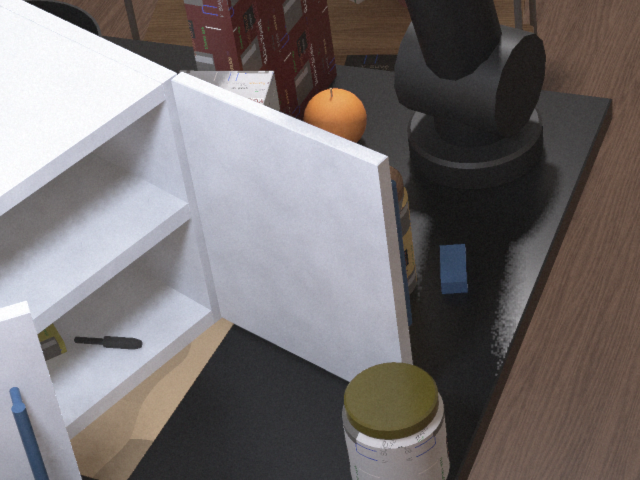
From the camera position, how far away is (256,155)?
151.5 centimetres

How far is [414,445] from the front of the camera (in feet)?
4.814

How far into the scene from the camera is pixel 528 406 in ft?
8.117

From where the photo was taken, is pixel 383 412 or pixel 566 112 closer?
pixel 383 412

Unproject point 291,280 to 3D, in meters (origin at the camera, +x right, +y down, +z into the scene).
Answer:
(-0.026, 0.036, 1.595)

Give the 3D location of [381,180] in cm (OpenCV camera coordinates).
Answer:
(4.9, -4.8, 142.3)

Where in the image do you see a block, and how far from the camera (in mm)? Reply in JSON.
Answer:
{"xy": [453, 269], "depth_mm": 1714}

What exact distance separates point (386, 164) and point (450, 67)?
348 millimetres

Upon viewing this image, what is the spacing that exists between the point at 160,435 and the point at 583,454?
93.5 cm

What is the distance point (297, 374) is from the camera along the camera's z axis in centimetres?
165.2

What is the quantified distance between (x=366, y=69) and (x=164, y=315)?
44.7 centimetres

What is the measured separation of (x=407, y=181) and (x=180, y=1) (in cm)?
104.7

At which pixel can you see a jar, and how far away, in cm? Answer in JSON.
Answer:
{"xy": [395, 425], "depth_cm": 145.7}

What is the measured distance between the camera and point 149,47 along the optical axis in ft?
6.858

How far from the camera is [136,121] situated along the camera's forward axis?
5.245ft

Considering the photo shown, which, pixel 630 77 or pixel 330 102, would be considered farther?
pixel 630 77

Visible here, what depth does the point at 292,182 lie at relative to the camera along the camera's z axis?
1.503m

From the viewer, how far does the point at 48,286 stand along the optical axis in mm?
1553

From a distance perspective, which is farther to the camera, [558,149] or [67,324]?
[558,149]
